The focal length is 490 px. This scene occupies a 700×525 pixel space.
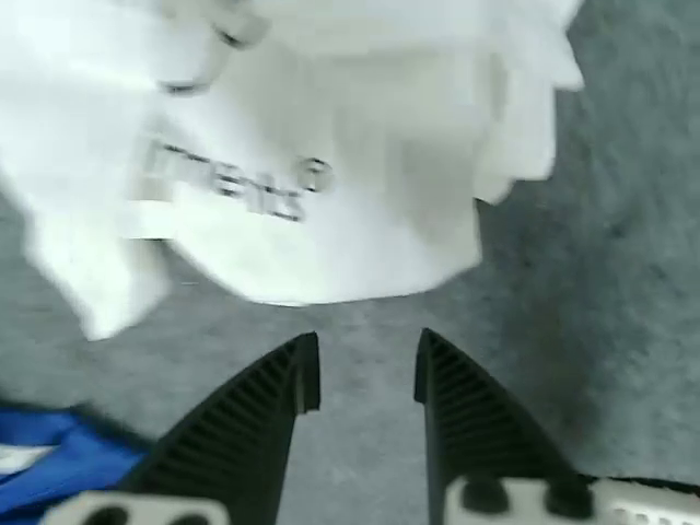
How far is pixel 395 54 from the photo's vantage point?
0.184 metres

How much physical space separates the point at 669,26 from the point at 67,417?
0.305 meters

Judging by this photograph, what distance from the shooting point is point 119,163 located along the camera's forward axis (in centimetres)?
19.8

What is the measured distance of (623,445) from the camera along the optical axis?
233 mm

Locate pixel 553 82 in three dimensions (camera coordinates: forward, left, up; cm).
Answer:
(18.6, -7.7, 6.8)

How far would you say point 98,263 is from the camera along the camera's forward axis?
0.218 m

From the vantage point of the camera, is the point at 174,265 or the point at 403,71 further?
the point at 174,265

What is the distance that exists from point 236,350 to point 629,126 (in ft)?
0.618

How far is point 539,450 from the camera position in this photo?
86 mm

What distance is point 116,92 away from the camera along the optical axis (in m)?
0.189

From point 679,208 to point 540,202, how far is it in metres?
0.055

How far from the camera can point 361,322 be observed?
22.1cm

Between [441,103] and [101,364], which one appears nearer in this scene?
[441,103]

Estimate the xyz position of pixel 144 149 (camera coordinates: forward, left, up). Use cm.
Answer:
(19.3, 7.9, 4.5)

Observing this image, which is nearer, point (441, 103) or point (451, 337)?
point (441, 103)

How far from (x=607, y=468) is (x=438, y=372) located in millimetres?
176

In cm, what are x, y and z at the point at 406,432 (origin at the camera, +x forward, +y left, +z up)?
(23.7, -2.8, -8.1)

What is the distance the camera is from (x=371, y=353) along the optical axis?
0.740ft

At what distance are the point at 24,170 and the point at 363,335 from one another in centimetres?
15.9

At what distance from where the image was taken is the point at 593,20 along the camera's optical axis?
0.595 feet

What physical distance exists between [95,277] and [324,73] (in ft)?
0.438
